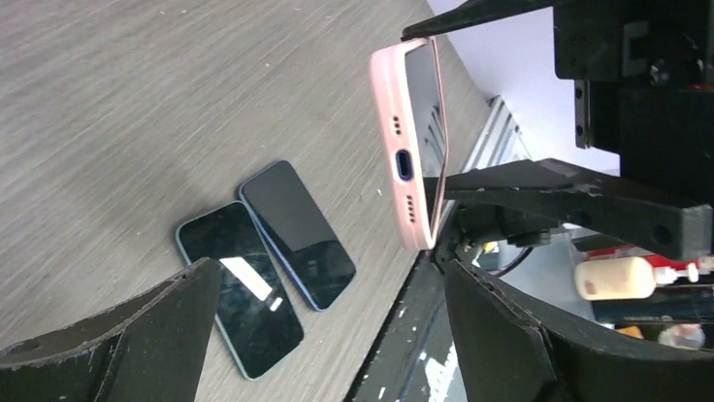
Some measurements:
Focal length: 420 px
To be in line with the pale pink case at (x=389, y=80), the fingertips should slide 1.7 centimetres right.
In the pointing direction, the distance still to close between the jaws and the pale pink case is 3.6 centimetres.
